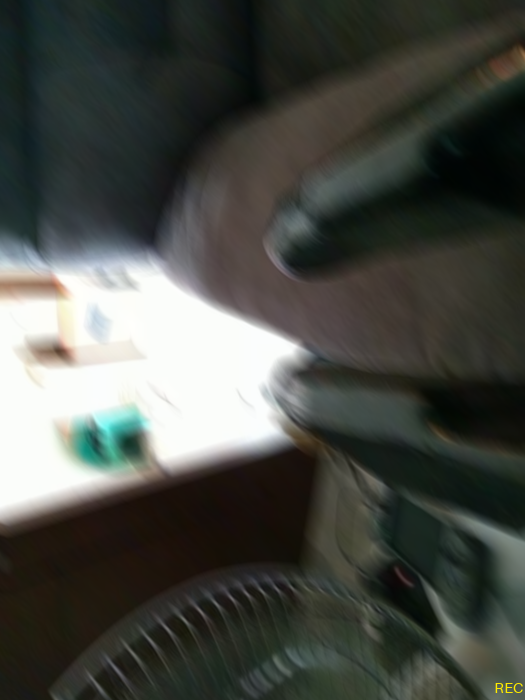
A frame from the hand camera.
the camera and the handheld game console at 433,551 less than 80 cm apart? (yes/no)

yes

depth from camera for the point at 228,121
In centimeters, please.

65.0 cm

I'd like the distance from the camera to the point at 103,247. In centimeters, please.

67.5 cm

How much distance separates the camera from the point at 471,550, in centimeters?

47.0 cm

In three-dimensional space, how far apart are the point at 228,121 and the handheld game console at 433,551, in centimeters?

64.0 cm

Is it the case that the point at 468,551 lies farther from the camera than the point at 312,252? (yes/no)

yes

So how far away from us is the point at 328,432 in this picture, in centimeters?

7.2 cm

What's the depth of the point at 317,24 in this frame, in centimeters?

52.1 cm

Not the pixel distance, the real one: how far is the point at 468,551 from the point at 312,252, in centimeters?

49.9 cm

